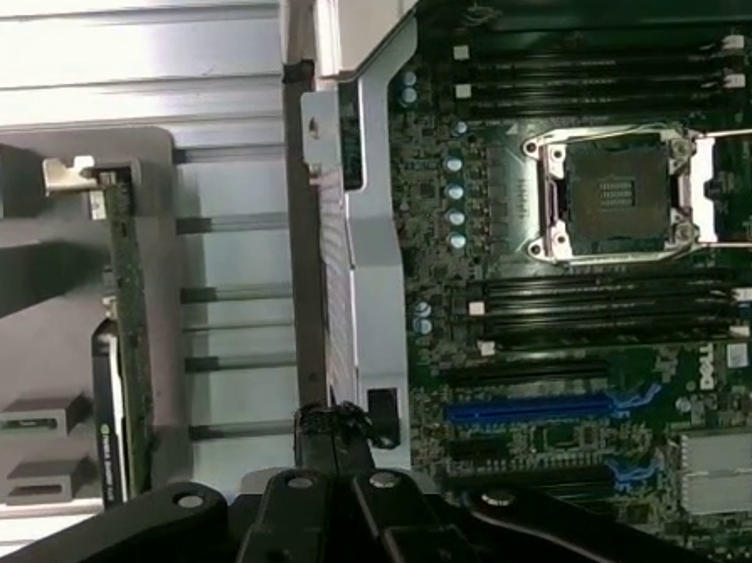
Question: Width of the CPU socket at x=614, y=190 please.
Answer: 8.1 cm

